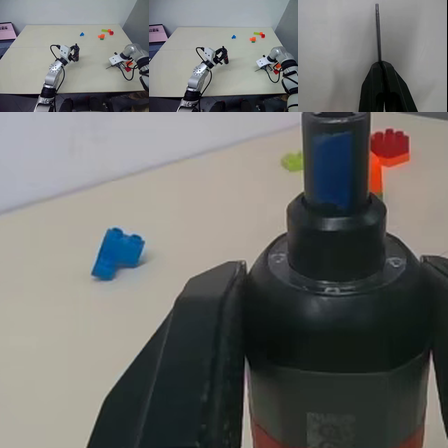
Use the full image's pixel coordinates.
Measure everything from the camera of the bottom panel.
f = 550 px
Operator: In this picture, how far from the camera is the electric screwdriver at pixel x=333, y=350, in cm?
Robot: 8.1
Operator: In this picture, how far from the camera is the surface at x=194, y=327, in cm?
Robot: 7.5
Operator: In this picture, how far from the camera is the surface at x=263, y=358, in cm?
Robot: 8.9
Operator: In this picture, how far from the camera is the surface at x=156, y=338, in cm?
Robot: 7.6
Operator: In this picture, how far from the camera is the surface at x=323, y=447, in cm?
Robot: 8.8
